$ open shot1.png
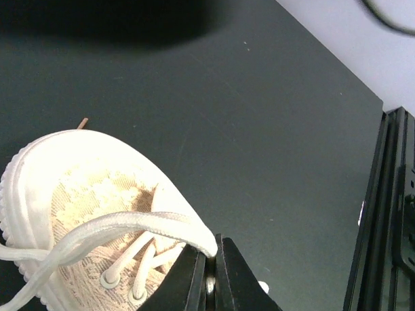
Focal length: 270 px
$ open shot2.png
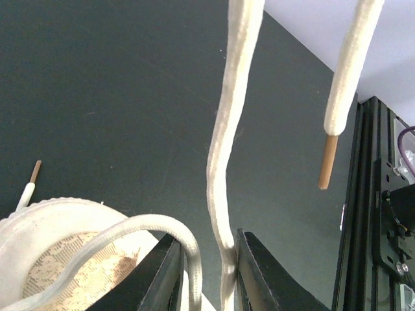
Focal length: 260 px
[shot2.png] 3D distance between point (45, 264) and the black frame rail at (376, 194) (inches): 16.3
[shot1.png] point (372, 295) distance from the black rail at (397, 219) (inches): 4.9
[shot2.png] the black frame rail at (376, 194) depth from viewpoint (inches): 14.8
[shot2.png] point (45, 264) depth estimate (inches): 4.9
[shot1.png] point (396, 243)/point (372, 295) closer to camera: point (372, 295)
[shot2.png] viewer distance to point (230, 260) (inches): 3.6
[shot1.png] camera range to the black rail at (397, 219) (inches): 13.4
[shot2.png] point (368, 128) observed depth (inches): 19.3
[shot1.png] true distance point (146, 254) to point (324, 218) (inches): 8.8
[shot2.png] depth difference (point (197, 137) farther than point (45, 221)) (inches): 5.6
